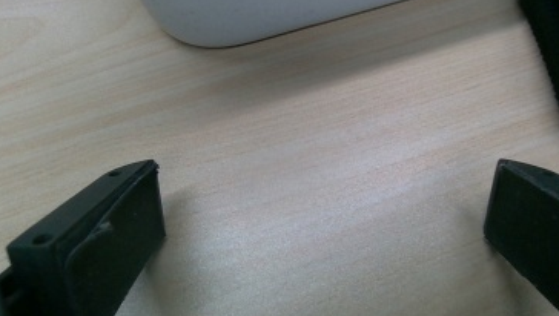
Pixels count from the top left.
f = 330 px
Q: I'd like to know which is nearer the camera: pixel <63, 20> or pixel <287, 169>. Answer in a sentence.
A: Pixel <287, 169> is closer to the camera.
Q: Taking 200 mm as the threshold, is pixel <264, 187> beyond it from the camera? (Y/N)
A: N
Q: Please give distance of pixel <323, 83> from pixel <63, 20>. Tell me briefly.
A: Estimated: 109 mm.
Q: Tell me how far into the scene pixel <234, 54> sits, measured from the camera. Tell me briefly.
A: Looks like 126 mm.
